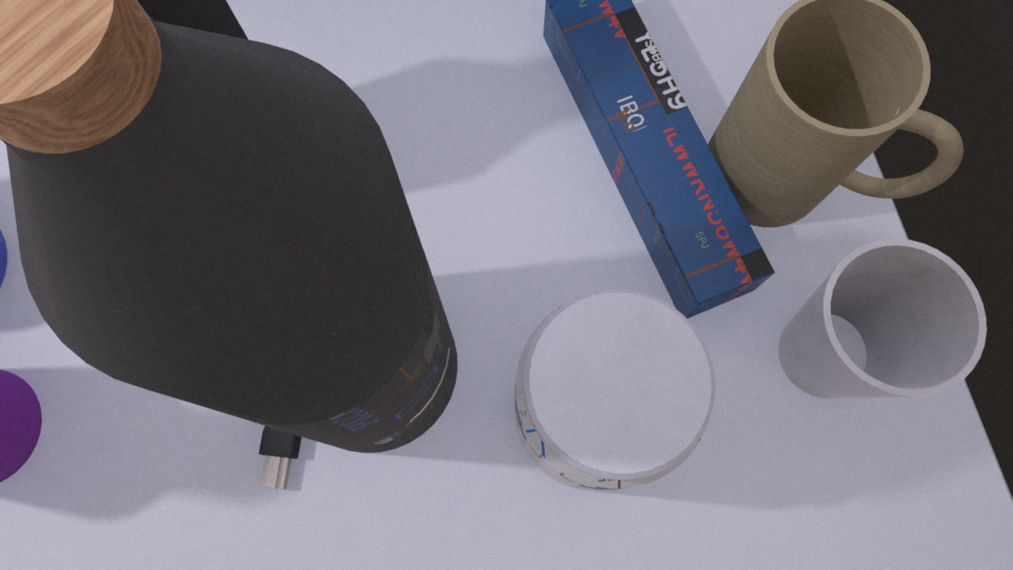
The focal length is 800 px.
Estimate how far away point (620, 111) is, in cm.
40.9
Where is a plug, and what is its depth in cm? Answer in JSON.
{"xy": [277, 456], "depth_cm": 38.9}
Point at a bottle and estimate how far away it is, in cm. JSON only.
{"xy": [218, 224], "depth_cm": 14.7}
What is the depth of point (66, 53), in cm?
11.0
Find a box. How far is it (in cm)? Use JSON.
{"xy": [655, 154], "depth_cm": 40.2}
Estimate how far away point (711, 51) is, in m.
0.458
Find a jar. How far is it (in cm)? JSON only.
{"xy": [613, 390], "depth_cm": 29.9}
